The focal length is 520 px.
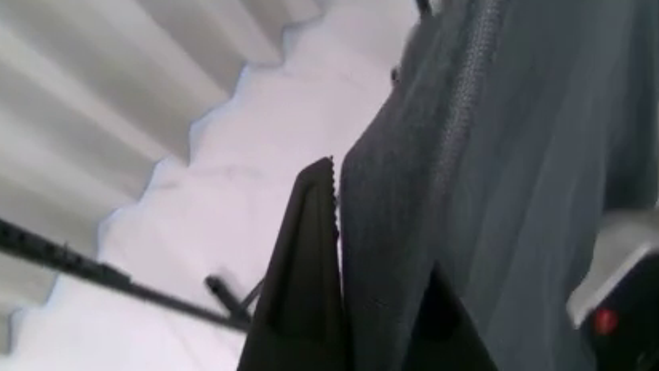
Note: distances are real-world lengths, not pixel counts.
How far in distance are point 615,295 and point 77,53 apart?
46.83 inches

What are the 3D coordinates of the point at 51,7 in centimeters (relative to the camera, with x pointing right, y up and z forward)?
(-61.5, 39.6, 111.2)

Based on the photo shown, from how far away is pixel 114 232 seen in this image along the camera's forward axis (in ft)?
4.952

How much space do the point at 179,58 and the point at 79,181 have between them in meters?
0.436

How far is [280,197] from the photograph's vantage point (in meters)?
1.343

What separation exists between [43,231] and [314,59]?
0.889 meters

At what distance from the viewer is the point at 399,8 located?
1493mm

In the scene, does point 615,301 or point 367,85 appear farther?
point 367,85

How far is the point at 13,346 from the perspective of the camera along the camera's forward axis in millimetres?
1458

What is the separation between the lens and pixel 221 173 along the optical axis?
1.461m

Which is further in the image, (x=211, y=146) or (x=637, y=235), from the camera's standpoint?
(x=211, y=146)

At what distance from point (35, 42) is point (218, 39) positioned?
0.494 m

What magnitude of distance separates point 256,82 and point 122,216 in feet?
1.871

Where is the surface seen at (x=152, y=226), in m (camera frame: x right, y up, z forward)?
(-0.509, -0.118, 1.468)

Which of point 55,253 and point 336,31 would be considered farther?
point 336,31

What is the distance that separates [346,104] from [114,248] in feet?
2.588

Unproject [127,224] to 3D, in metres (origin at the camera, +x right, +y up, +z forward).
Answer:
(-0.600, -0.117, 1.505)

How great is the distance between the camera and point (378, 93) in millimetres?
1382

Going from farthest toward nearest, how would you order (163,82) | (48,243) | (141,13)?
(163,82), (141,13), (48,243)

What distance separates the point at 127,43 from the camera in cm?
128.3

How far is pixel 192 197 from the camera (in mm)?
1461

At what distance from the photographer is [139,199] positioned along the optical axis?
60.12 inches

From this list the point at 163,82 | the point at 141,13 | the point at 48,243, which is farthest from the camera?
the point at 163,82
